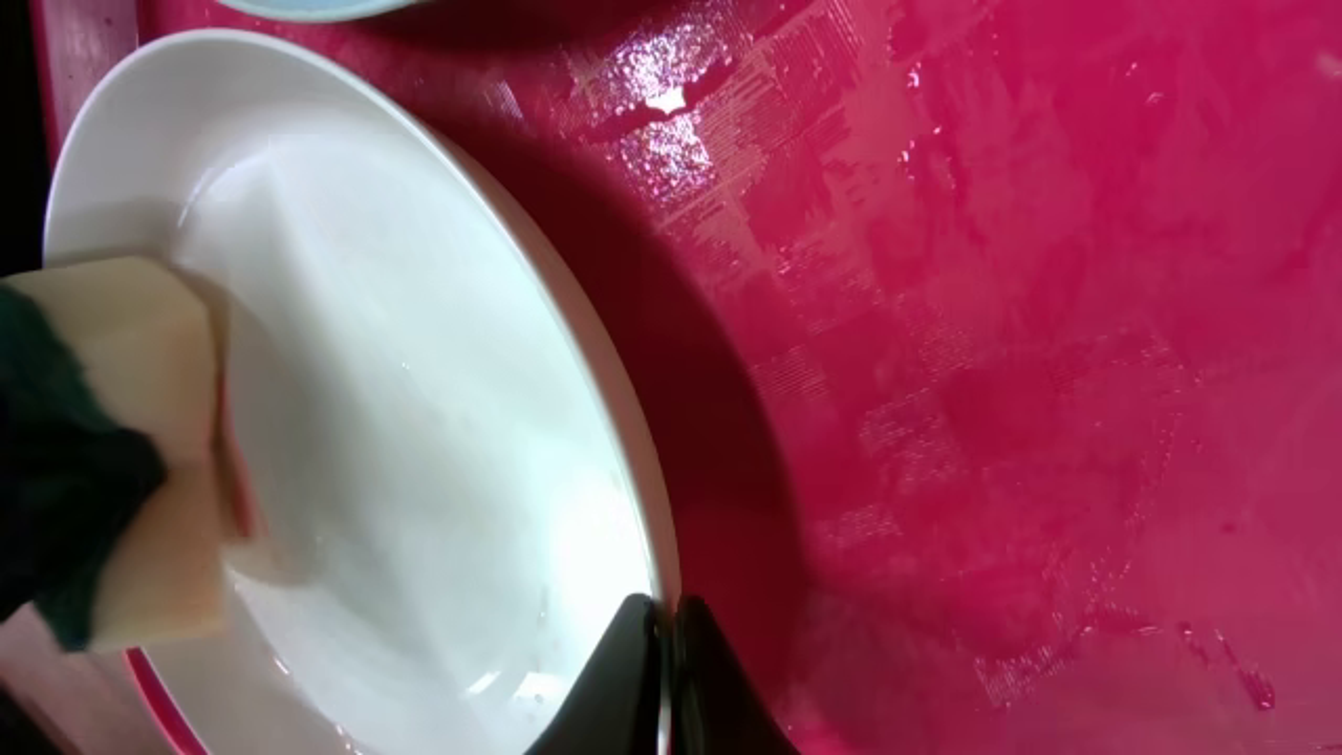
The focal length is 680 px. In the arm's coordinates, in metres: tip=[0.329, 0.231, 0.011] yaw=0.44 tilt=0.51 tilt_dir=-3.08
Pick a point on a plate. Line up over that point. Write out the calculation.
Plate: pixel (453, 485)
Where the gripper would land: (718, 562)
Offset right in the picture ≈ -0.054 m
Offset up in the picture ≈ 0.005 m
Picture right, in the arm's axes = (cos(yaw), sin(yaw)) = (cos(0.44), sin(0.44)) = (0.905, 0.426)
Picture up, in the arm's axes = (-sin(yaw), cos(yaw)) = (-0.426, 0.905)
Move = offset right × picture right + offset up × picture up = -0.054 × (0.905, 0.426) + 0.005 × (-0.426, 0.905) = (-0.051, -0.018) m
Goal = tip + move = (0.329, 0.231) + (-0.051, -0.018) = (0.278, 0.213) m
Length of the move = √((-0.051)² + (-0.018)²) = 0.054 m
Lined up to begin with (within 0.02 m)? 0.054 ≥ 0.02, so no
